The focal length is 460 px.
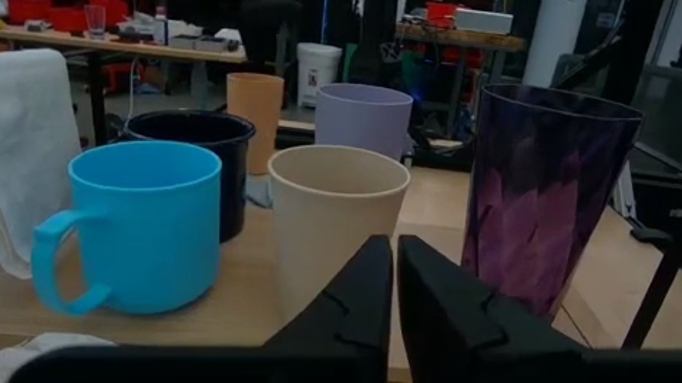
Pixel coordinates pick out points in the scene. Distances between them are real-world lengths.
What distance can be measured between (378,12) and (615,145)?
19.89 inches

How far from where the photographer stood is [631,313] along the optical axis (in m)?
0.428

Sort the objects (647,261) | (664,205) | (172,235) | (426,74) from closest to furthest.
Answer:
(172,235)
(647,261)
(664,205)
(426,74)

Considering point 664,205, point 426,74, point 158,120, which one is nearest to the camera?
point 158,120

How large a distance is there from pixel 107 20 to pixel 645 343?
3.001 meters

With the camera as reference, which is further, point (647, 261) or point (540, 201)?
point (647, 261)

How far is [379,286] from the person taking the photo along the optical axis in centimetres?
7.8

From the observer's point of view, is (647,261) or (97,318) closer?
(97,318)

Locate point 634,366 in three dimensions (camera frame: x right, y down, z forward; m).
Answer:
(0.023, 0.013, 0.035)

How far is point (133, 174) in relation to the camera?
0.316 m

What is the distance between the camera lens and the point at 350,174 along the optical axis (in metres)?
0.306

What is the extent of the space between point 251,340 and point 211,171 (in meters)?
0.112

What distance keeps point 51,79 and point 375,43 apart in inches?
18.22

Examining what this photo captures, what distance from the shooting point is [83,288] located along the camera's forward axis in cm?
31.9

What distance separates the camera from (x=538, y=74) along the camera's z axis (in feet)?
17.437

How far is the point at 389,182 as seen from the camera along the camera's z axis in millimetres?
286

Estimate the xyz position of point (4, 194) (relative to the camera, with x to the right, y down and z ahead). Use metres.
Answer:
(-0.198, 0.002, 0.277)

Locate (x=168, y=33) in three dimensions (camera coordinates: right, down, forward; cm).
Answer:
(-93.6, -86.0, 251.2)

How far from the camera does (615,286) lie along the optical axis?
1.551 ft

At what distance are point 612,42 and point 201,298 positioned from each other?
67.8 centimetres

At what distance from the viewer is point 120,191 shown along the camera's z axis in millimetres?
251

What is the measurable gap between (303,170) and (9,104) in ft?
0.607

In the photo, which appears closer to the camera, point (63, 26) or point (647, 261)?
point (647, 261)
